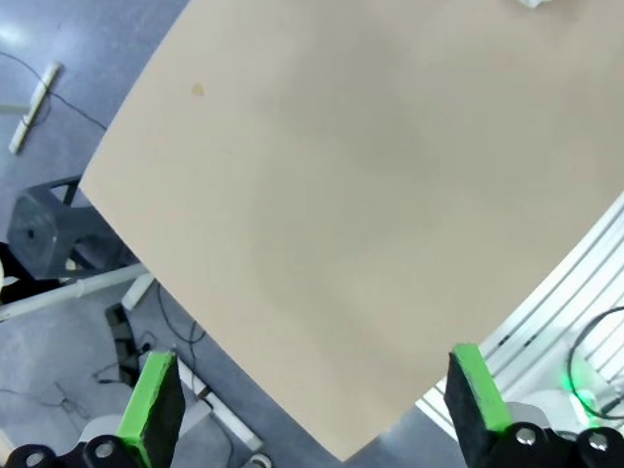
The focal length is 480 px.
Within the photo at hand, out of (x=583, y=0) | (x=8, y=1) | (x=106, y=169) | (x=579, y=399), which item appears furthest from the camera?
(x=8, y=1)

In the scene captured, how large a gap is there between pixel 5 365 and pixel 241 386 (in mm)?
1582

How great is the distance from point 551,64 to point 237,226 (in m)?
0.45

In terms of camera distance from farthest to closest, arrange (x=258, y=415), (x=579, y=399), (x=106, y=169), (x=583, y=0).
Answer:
(x=258, y=415), (x=106, y=169), (x=579, y=399), (x=583, y=0)

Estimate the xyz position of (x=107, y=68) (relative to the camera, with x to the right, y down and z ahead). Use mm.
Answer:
(-838, -678, 1768)

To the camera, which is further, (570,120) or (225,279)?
(225,279)

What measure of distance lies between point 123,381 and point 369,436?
159.3 centimetres

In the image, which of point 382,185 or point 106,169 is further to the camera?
point 106,169

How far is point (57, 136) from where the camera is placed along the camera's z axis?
1907 mm

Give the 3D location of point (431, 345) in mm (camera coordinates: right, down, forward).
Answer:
(147, 137, 567)

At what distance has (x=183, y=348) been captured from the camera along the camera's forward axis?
1.81 metres

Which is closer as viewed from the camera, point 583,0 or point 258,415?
point 583,0

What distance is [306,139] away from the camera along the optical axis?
23.24 inches

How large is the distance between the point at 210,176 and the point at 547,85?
1.461 feet

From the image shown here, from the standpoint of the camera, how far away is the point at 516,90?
1.635 feet

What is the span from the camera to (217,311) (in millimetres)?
664

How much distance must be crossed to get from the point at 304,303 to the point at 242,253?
0.352ft

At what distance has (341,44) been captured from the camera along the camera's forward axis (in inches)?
22.04

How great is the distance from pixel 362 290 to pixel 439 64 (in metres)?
0.29

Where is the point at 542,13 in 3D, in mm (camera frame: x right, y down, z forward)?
(268, -256, 474)

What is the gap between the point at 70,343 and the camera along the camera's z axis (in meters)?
2.03

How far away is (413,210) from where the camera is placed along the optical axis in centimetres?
55.7

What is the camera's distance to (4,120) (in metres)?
2.04
